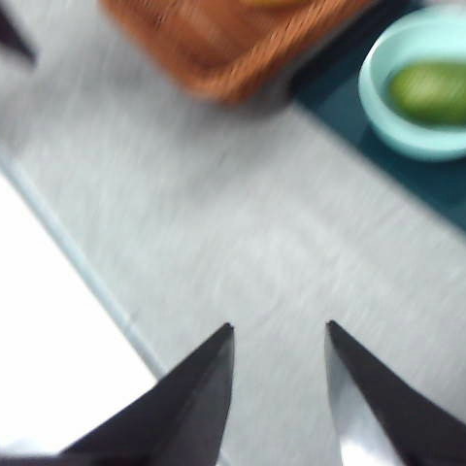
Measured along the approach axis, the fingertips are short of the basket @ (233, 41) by 37.0 cm.
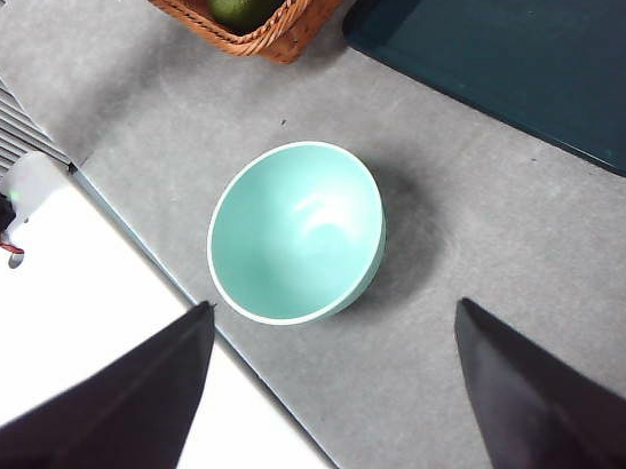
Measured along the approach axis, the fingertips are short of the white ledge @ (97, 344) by 23.3 cm.
